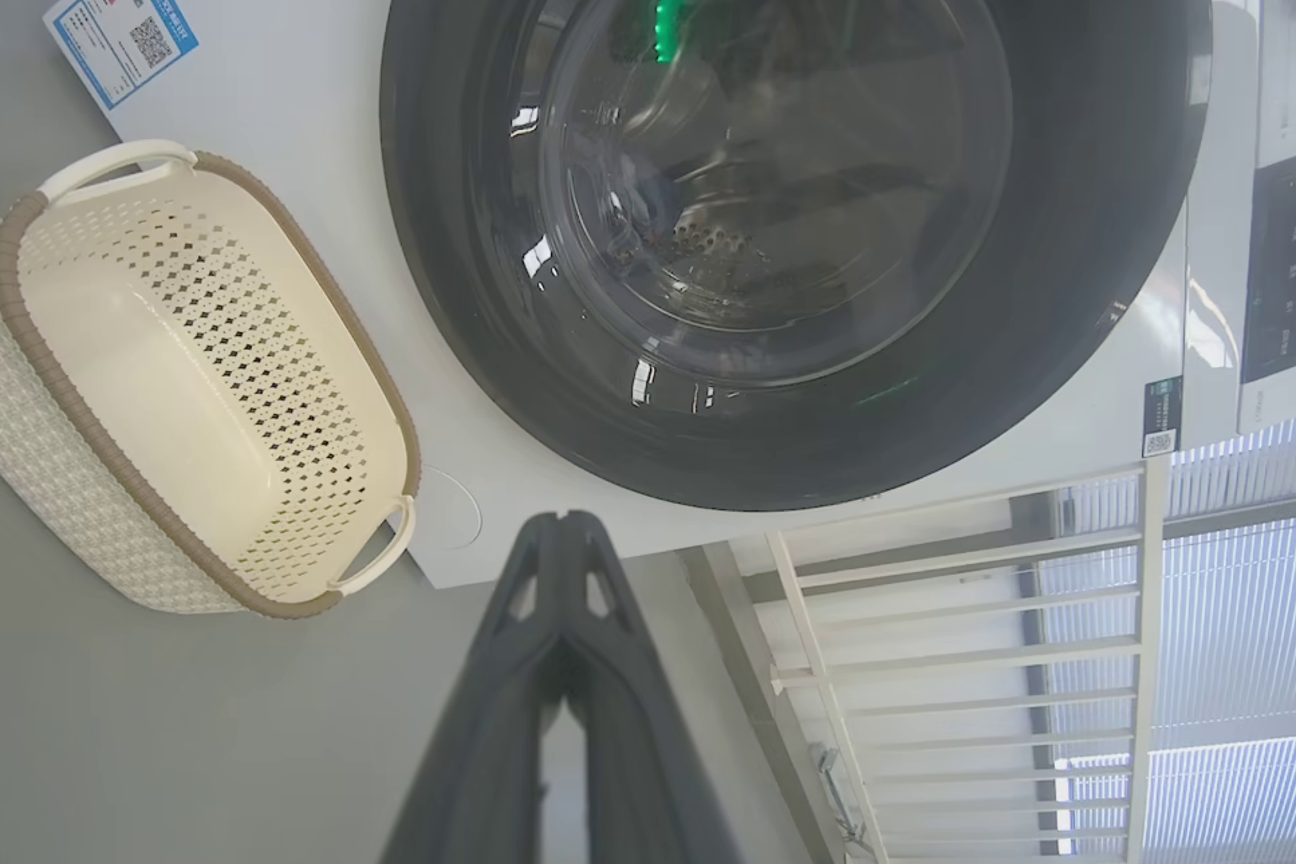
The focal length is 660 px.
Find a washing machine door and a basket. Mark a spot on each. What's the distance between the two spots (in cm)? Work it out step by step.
Washing machine door: at (1105, 213), depth ≈ 34.7 cm
Basket: at (166, 387), depth ≈ 47.9 cm
Difference in the image plane ≈ 59.4 cm
Depth difference = 47.9 − 34.7 = 13.2 cm
Total distance = √(difference in the image plane² + depth difference²) = √(59.4² + 13.2²) = 60.8 cm
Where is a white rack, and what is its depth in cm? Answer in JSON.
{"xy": [975, 710], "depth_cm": 156.7}
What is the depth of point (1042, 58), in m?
0.334
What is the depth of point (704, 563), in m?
1.470
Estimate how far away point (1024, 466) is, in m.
0.467
